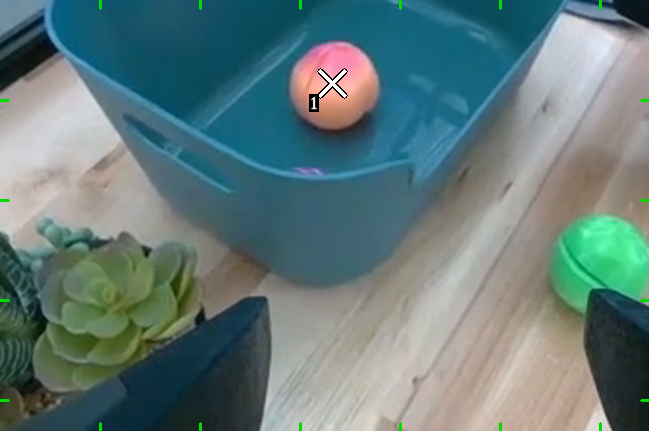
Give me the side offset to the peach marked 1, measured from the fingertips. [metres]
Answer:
left 0.032
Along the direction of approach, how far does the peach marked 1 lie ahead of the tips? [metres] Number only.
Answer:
0.273
